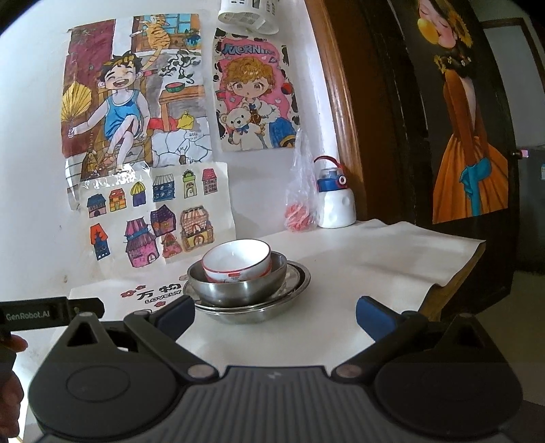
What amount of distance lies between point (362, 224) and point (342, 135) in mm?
275

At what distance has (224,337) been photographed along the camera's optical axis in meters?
0.264

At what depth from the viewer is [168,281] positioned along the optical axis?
0.462 metres

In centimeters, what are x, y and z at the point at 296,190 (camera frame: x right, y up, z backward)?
(5.5, 12.1, -65.7)

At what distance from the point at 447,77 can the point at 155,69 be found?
107.0 cm

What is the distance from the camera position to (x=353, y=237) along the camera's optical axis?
1.830ft

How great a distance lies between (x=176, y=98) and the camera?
0.529 m

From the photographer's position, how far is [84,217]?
0.457 metres

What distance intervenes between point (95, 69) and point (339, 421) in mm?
731

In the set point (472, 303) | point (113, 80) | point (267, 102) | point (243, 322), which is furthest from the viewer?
point (472, 303)

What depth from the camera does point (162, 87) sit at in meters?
0.503

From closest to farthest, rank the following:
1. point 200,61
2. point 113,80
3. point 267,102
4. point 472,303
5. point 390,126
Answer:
1. point 113,80
2. point 200,61
3. point 267,102
4. point 390,126
5. point 472,303

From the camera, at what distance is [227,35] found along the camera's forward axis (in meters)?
0.554

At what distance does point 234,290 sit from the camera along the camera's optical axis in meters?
0.266

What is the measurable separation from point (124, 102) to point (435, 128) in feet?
3.328

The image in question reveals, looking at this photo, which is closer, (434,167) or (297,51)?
(297,51)

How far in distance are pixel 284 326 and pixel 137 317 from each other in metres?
0.213

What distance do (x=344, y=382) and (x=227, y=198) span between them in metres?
0.620

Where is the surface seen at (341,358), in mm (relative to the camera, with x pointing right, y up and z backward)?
(60, -110, -203)

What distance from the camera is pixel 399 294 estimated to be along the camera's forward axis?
281mm

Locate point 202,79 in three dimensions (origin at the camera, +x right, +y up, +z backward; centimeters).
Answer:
(-19.3, 41.4, -55.3)

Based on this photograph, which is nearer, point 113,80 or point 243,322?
point 243,322

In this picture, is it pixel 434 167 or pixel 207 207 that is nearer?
pixel 207 207
